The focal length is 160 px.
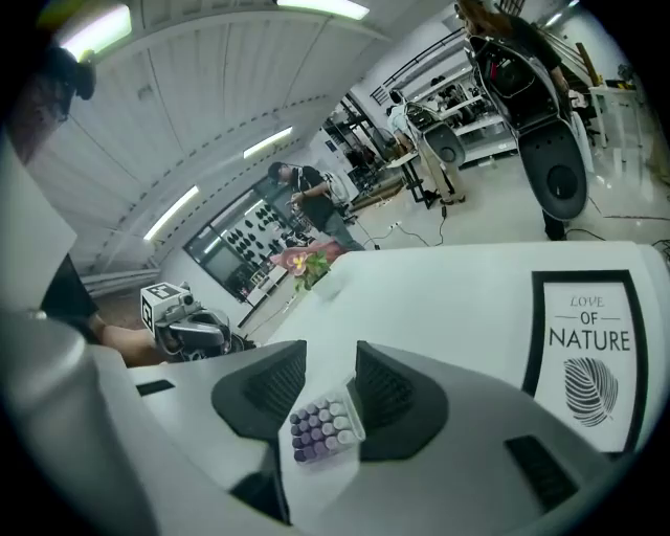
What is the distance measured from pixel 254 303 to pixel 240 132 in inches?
155.01

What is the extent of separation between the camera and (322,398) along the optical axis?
0.212m

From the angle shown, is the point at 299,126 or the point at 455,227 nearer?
the point at 455,227

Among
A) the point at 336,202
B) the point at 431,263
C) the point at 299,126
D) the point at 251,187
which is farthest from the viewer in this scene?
the point at 251,187

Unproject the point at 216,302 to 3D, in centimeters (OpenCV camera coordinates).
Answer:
(-315.1, 95.6, 348.3)

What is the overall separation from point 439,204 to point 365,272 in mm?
2163

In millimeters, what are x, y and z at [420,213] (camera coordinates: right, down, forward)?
(1207, -759, 2066)

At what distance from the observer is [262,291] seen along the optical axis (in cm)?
402.5

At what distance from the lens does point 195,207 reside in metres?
2.888

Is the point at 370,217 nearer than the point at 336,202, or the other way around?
the point at 336,202

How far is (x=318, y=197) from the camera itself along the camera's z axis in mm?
1560

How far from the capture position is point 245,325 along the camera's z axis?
145.20 inches

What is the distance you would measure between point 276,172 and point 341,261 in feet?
4.626

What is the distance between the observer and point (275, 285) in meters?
4.170

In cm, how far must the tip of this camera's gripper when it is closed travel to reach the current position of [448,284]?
22.7

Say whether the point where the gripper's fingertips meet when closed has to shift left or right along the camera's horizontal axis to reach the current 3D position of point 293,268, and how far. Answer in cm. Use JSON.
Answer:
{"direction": "left", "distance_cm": 10.3}

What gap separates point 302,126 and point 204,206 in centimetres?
323.9

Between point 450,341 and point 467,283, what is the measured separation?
0.097 meters

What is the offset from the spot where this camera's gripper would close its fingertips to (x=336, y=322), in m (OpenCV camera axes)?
(0.006, 0.079, 0.243)

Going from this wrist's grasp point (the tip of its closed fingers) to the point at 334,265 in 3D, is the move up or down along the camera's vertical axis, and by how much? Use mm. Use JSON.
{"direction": "up", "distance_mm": 53}

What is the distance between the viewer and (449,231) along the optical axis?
4.639ft

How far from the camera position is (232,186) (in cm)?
357.9

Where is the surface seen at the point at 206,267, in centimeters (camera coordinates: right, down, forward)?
(-337.6, 5.2, 341.9)

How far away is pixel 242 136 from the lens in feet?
7.221

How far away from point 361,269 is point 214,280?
449.2 centimetres

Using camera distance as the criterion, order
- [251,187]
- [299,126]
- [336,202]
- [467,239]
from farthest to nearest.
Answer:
1. [251,187]
2. [299,126]
3. [336,202]
4. [467,239]

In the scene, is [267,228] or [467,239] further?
[267,228]
